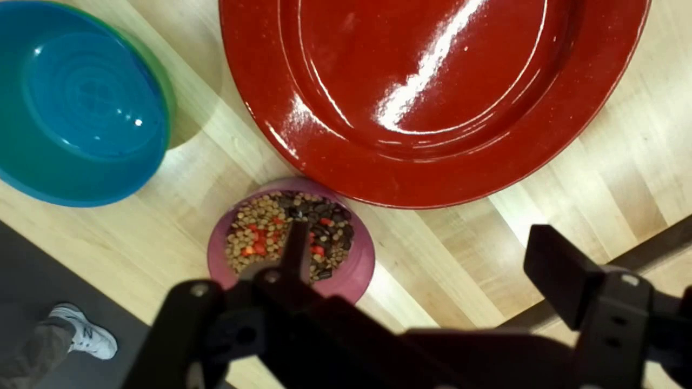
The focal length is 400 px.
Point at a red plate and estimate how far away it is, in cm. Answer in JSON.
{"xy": [459, 92], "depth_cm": 27.5}
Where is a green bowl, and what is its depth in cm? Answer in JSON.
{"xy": [81, 113], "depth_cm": 26.0}
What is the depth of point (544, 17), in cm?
25.8
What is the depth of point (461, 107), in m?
0.279
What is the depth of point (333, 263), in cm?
31.9
